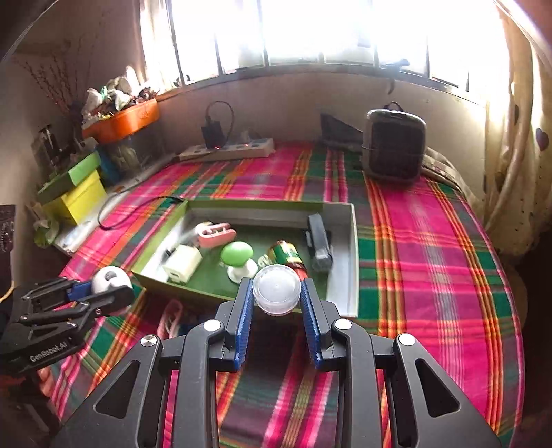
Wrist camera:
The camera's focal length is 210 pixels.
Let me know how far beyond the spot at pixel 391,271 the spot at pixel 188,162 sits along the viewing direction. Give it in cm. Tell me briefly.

Roughly 31.2 centimetres farther from the camera.

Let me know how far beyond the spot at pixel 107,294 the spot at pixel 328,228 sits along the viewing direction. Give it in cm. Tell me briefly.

Roughly 14.7 centimetres farther from the camera.

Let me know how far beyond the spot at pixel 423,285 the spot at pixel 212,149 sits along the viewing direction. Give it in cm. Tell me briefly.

Roughly 31.8 centimetres farther from the camera.

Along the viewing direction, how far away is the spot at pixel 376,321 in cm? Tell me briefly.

I'd say 17.3 centimetres.

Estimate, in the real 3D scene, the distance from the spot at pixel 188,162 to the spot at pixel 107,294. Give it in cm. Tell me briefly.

Straight line: 48.0 centimetres.

